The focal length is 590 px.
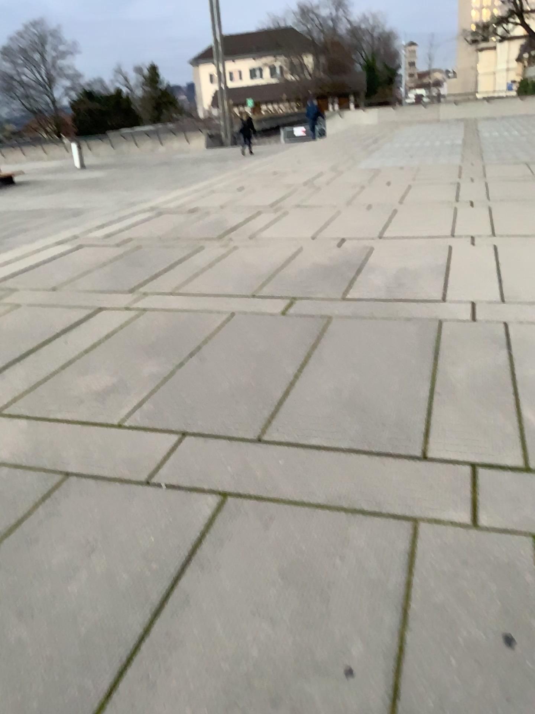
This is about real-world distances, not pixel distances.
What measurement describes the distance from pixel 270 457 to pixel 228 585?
769mm

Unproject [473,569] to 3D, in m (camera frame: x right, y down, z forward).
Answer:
(0.68, 0.72, 1.93)

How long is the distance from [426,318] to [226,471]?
216cm

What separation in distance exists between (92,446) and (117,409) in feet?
1.17

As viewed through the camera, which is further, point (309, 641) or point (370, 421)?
point (370, 421)

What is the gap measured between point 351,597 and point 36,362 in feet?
9.20

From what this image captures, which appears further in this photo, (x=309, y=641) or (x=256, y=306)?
(x=256, y=306)

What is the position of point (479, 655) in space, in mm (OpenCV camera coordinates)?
(590, 848, 1636)

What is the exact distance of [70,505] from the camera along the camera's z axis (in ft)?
7.96

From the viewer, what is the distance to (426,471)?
8.03 feet

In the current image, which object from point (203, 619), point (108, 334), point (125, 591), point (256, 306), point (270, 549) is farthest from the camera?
point (256, 306)

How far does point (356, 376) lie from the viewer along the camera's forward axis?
3344 mm

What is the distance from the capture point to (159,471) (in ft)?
8.55

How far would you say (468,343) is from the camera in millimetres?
3658

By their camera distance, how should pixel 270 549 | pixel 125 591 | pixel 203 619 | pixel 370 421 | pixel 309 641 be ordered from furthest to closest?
pixel 370 421, pixel 270 549, pixel 125 591, pixel 203 619, pixel 309 641

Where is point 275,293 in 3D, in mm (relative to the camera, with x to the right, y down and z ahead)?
(79, -465, 4879)

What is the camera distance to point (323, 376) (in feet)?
11.1

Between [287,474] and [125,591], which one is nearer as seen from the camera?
[125,591]

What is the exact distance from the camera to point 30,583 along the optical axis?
6.66 feet

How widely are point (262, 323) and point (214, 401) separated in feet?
3.97

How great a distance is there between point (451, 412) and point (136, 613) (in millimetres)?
1729

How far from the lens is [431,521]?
2.17 m

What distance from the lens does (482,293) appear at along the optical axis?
4520mm
